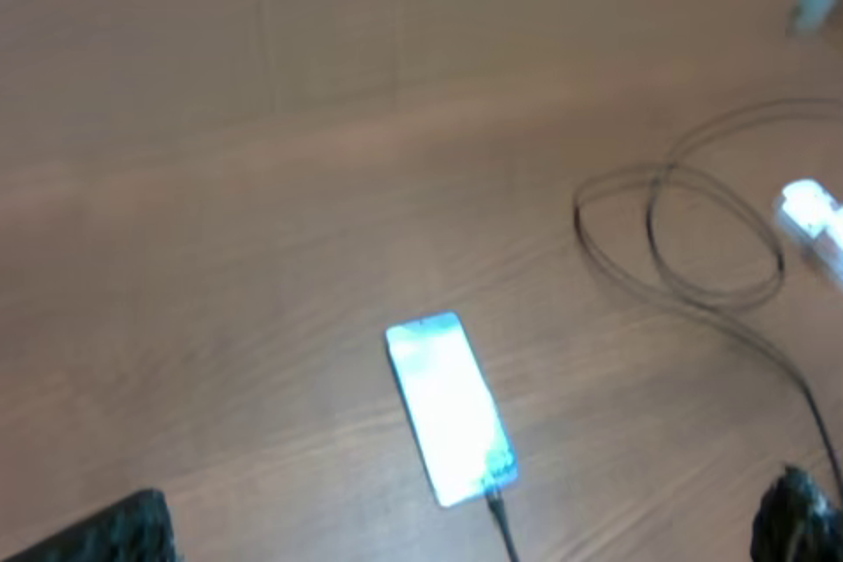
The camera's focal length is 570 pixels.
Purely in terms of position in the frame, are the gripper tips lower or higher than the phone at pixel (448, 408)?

lower

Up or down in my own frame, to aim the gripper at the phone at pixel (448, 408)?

down

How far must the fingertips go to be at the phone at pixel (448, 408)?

~41.4 cm

